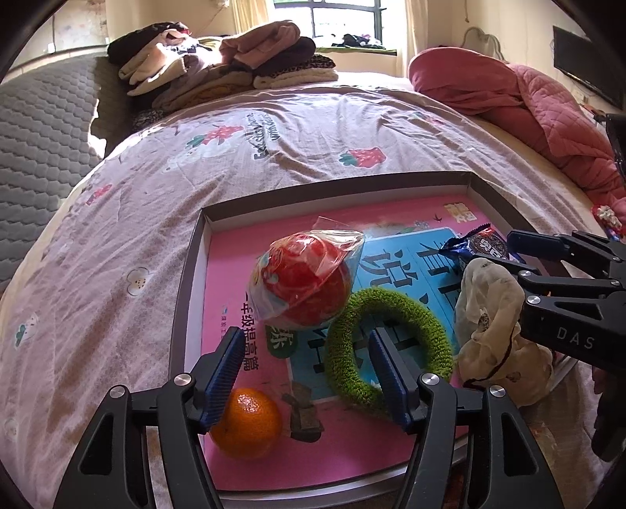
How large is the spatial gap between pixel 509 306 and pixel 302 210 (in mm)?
188

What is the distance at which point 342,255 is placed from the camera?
11.3 centimetres

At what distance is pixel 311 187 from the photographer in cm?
21.6

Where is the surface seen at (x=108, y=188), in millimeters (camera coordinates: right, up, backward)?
(-390, 157, -330)

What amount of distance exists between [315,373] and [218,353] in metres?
0.063

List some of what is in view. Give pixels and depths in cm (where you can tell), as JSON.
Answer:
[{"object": "small brown block", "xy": [303, 410], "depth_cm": 11.8}, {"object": "wrapped egg toy", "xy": [303, 283], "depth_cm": 10.6}, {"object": "mandarin", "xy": [247, 423], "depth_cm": 9.0}, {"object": "green knitted ring", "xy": [340, 352]}]

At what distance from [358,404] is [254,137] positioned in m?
0.413

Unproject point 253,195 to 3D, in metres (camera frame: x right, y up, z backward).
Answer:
(-0.051, 0.067, -0.210)

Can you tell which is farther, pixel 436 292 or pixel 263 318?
pixel 436 292

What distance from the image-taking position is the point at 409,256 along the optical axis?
184 mm

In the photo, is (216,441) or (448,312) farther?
(448,312)

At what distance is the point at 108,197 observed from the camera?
30.6 centimetres

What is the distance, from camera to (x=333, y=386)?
11.7 centimetres

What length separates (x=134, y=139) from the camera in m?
0.529

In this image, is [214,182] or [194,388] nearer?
[194,388]

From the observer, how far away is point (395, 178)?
0.222 m

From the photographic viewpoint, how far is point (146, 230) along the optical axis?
231 mm

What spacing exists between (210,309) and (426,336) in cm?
14.6
